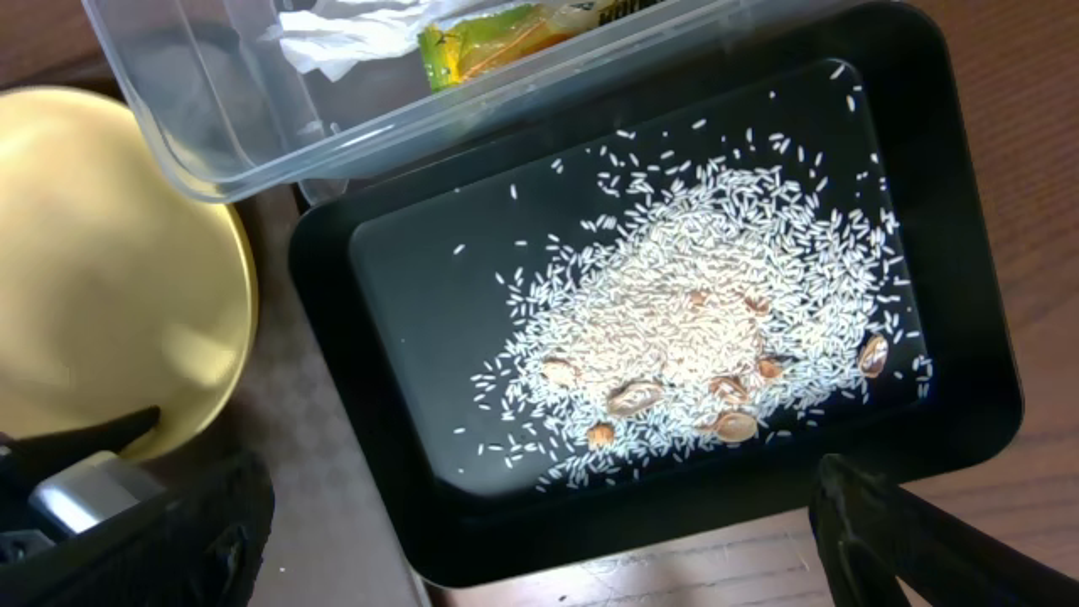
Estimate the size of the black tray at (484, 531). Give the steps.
True size ≈ 27.3 cm
Edge pixels: (337, 381), (981, 219)
Size in pixels = √((981 - 337)² + (381 - 219)²) = 664 px
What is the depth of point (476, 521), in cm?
29.0
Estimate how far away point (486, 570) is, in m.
0.26
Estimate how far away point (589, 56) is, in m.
0.15
